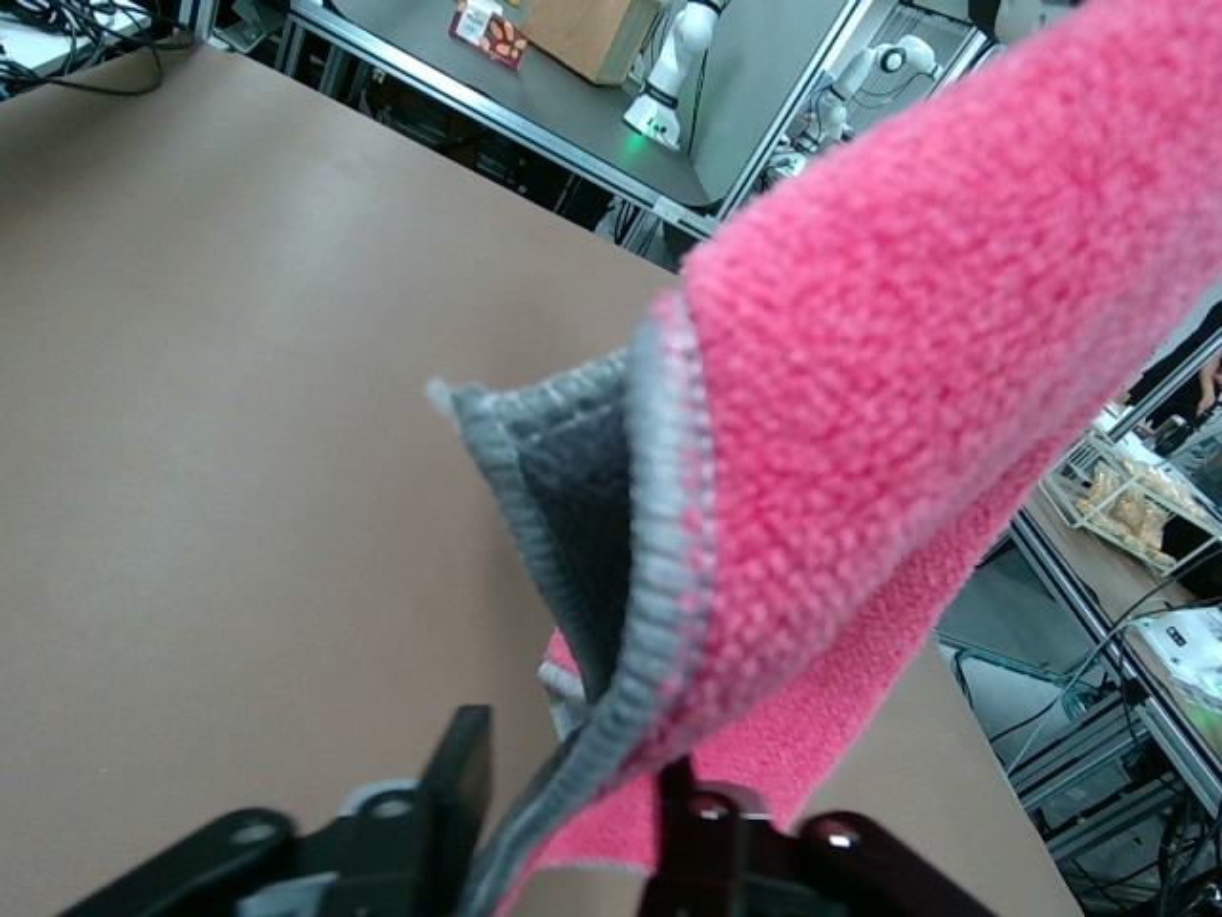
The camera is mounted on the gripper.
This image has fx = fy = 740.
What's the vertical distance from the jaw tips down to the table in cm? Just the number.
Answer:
31.4
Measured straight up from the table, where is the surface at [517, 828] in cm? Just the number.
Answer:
33.5
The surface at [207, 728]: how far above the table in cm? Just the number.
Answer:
0.0
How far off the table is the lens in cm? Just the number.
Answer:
44.8
